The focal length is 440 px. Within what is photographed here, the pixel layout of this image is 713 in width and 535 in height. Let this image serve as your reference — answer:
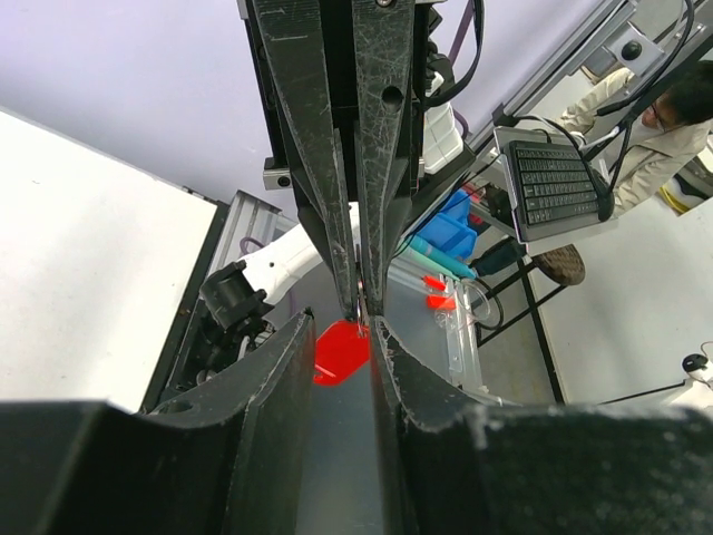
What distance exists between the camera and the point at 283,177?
8.60 inches

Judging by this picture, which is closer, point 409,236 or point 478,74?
point 478,74

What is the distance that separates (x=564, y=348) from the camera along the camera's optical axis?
2460 mm

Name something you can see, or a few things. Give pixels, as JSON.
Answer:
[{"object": "thin red-tagged metal keyring", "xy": [339, 352]}]

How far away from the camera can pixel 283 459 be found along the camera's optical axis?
0.091 metres

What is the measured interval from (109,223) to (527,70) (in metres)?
0.657

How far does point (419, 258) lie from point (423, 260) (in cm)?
1.2

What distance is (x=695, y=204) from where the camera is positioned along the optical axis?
2096mm

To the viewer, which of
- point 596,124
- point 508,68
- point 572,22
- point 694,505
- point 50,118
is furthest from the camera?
point 50,118

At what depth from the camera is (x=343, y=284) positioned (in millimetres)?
163

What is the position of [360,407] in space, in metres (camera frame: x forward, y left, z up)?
(0.723, -0.010, -0.223)

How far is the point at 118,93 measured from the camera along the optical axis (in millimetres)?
690

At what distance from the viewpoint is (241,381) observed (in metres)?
0.088

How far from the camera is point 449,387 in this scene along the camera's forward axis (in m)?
0.086

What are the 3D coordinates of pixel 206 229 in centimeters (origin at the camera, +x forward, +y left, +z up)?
(75.5, 25.5, 7.5)

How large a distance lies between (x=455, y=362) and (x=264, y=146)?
1.849 feet

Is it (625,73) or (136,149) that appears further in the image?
(136,149)

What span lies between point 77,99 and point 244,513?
2.722 ft
